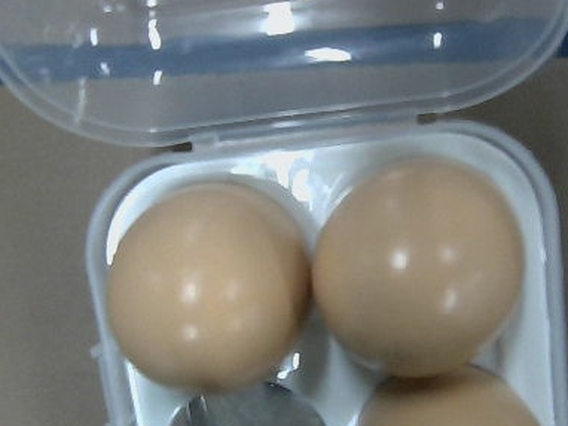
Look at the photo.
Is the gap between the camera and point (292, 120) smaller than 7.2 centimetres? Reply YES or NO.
NO.
